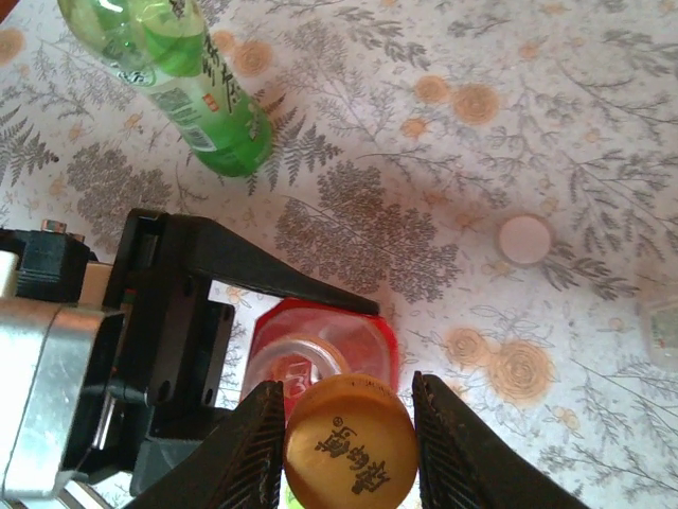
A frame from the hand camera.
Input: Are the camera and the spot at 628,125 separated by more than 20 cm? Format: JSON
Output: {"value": true}
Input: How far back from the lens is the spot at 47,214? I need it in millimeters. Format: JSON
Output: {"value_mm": 394}
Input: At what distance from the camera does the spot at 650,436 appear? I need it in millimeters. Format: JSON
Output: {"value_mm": 278}
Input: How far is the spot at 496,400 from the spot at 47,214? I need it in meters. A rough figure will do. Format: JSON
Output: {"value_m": 0.43}
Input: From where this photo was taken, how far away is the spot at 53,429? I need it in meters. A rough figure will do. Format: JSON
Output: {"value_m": 0.09}
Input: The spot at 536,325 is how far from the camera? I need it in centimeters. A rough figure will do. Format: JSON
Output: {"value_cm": 30}
